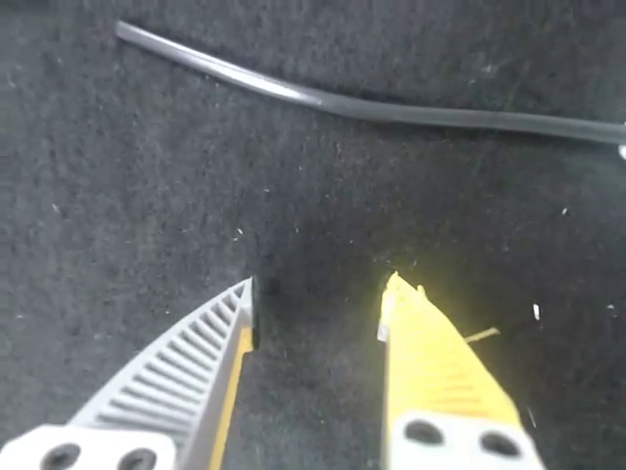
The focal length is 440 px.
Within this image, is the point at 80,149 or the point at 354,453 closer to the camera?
the point at 80,149

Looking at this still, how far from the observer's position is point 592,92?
116mm

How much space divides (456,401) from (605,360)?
0.264 ft

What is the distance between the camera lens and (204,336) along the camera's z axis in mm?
97

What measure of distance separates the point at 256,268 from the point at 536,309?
0.268 feet

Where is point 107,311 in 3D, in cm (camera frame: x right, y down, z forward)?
(-5.6, 2.4, 12.8)

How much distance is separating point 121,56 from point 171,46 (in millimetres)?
13

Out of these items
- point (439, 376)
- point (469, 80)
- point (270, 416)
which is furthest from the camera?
point (270, 416)

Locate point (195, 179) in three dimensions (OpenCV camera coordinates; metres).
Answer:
(-0.029, -0.013, 0.120)

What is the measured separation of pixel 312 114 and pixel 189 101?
32 mm

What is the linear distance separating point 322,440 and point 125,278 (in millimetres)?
77

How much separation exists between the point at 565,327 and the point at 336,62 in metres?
0.100

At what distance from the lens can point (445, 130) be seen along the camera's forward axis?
0.118 m

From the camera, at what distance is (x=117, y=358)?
0.131 meters

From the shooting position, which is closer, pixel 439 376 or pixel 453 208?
pixel 439 376

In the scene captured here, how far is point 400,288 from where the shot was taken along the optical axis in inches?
4.49

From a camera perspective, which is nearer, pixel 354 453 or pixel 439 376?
pixel 439 376

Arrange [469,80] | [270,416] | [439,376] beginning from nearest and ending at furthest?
1. [439,376]
2. [469,80]
3. [270,416]

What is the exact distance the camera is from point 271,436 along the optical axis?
137 mm

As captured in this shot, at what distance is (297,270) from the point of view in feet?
0.413

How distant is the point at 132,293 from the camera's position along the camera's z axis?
127mm

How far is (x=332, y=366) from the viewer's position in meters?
0.132

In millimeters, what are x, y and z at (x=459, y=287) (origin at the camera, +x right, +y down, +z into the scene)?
(45, 17, 128)
